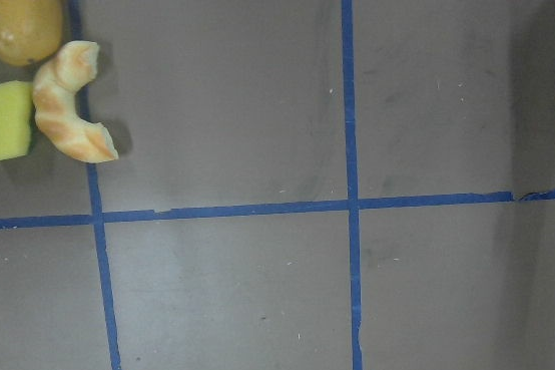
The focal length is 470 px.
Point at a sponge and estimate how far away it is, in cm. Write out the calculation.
Pixel: (11, 95)
Endpoints: (13, 81), (13, 157)
Size in pixels = 157 - 81 = 76 px
Real size ≈ 6.6 cm
Depth = focal length · real size / size in pixels = 470 · 6.6 / 76 = 40.8 cm
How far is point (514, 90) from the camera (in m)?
0.430
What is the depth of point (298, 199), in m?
0.444
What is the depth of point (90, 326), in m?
0.462
